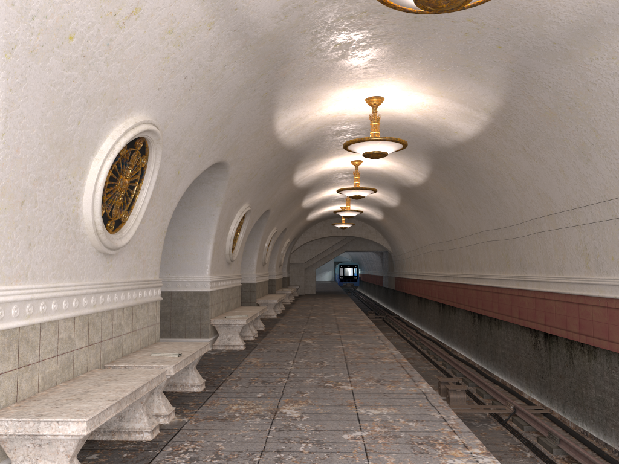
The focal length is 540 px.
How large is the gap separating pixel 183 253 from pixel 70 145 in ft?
17.7

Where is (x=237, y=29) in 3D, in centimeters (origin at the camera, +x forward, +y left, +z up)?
(480, 65, 181)

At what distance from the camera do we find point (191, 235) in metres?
8.96

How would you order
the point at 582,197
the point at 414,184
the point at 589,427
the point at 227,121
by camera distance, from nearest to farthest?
the point at 227,121, the point at 582,197, the point at 589,427, the point at 414,184

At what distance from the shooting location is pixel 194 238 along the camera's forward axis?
8.97 meters

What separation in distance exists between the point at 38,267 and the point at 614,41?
16.8 feet

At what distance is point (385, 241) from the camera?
2742 centimetres

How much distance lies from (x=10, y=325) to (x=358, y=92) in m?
6.04

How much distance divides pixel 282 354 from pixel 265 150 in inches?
131

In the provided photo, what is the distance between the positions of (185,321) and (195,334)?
280 millimetres

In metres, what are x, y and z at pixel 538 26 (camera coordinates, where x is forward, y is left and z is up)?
(5.28, -2.25, 2.02)

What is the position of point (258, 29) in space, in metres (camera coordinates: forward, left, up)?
(5.04, 0.48, 1.91)

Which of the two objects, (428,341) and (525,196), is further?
(428,341)

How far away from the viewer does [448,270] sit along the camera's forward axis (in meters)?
15.8

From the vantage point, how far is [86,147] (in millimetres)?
3915

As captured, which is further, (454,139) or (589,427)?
(454,139)

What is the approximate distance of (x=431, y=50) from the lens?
647 cm

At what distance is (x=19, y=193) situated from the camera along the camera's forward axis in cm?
327

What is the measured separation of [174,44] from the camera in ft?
13.9

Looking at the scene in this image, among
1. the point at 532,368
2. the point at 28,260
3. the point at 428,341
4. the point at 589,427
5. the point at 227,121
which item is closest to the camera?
the point at 28,260

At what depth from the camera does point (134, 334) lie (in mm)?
5415

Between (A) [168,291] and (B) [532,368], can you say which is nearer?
(A) [168,291]

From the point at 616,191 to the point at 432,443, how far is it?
4061 mm
